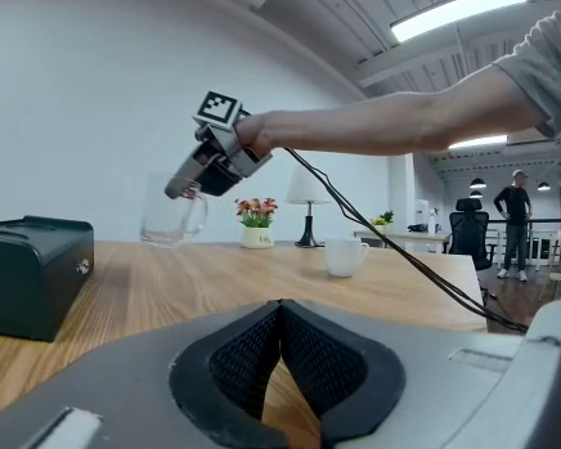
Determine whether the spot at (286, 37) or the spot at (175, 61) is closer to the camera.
The spot at (175, 61).
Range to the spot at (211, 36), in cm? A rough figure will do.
101 cm.
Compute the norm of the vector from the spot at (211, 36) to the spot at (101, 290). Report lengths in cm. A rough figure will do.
173 cm.
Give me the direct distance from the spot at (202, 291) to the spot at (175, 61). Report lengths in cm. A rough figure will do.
145 cm.
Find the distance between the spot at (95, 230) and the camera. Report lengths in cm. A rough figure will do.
80 cm.
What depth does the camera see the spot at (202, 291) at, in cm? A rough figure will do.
27 cm.
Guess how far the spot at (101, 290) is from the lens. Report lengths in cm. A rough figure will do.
20 cm.
